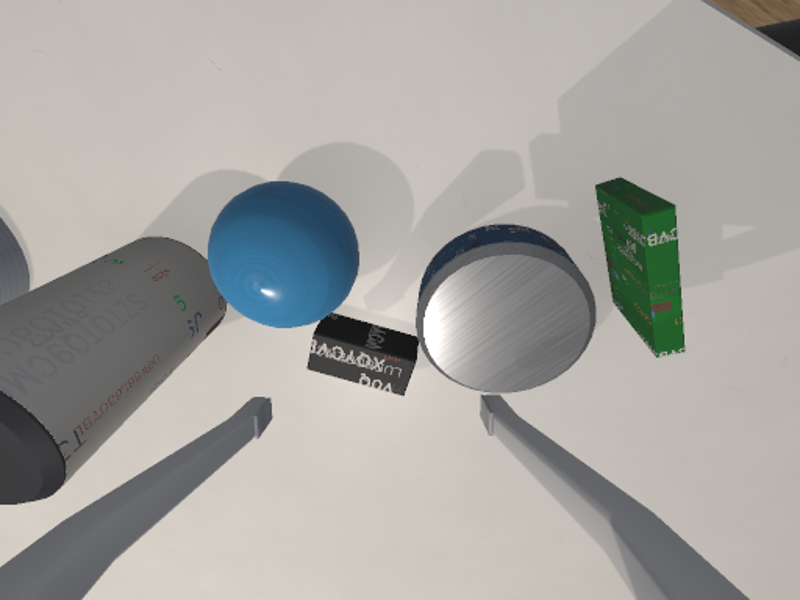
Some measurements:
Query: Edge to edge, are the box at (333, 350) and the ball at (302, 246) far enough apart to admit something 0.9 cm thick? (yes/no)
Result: yes
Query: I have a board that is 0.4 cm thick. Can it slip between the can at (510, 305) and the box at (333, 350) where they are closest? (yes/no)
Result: yes
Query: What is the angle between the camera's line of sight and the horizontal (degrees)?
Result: 61°
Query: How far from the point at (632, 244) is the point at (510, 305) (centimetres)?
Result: 5.4 cm
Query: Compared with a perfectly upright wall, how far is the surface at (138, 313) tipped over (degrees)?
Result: 0°
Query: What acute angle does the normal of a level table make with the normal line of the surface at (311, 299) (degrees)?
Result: 38°
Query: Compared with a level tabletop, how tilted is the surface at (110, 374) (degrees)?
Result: 90°
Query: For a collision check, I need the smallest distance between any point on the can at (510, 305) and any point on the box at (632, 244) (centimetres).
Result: 1.5 cm
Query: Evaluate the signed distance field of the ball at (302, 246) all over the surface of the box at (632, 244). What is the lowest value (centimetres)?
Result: 11.1 cm
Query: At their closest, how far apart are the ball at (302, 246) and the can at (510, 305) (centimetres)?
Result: 3.2 cm
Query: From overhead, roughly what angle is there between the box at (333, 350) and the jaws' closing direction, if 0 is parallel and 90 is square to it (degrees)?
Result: 15°
